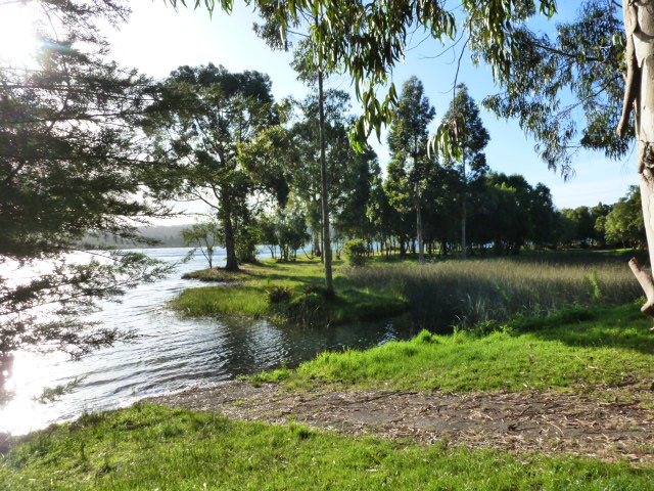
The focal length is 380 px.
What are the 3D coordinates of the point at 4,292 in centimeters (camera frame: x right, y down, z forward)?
(-357, 52, 425)

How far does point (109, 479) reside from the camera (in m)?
4.14

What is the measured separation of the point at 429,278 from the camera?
18047 millimetres

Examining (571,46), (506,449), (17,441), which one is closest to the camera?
(506,449)

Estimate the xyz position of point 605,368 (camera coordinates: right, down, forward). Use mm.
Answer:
(4421, 1955, 6082)

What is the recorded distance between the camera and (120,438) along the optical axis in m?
5.60

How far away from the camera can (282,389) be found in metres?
7.65

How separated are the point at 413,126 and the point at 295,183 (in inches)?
468

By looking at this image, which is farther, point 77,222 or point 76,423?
point 76,423

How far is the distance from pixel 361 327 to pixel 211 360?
556cm

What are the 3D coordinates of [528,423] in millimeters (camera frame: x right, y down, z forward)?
(2373, 2096, 4504)

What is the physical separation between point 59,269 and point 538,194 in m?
65.4

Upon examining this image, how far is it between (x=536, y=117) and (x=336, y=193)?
69.9 ft

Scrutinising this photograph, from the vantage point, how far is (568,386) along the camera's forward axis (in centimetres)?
564

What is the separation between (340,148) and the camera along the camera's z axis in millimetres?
27094

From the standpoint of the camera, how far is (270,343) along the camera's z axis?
12.5 m

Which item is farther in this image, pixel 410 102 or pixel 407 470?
pixel 410 102

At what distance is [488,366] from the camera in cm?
694

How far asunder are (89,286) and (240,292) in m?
16.4

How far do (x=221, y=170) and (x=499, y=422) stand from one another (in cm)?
485

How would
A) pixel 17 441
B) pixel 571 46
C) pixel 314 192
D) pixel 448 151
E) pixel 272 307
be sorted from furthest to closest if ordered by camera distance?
pixel 314 192, pixel 272 307, pixel 571 46, pixel 17 441, pixel 448 151

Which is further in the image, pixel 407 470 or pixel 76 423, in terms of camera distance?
pixel 76 423

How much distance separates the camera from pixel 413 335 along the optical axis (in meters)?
12.5
